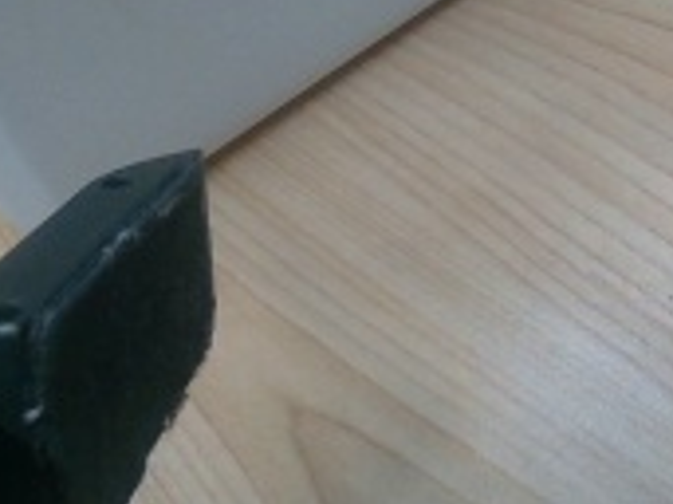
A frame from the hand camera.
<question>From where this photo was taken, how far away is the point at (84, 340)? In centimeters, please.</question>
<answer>The point at (84, 340) sits 7.3 centimeters from the camera.</answer>
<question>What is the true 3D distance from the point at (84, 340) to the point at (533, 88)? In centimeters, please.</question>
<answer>The vector from the point at (84, 340) to the point at (533, 88) has a length of 14.4 centimeters.</answer>
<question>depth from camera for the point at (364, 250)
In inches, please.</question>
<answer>In camera coordinates, the point at (364, 250) has a depth of 6.8 inches.</answer>
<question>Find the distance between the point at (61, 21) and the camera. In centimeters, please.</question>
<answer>From the viewpoint of this photo, the point at (61, 21) is 15.5 centimeters away.</answer>
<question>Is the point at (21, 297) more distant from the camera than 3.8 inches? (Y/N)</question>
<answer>N</answer>
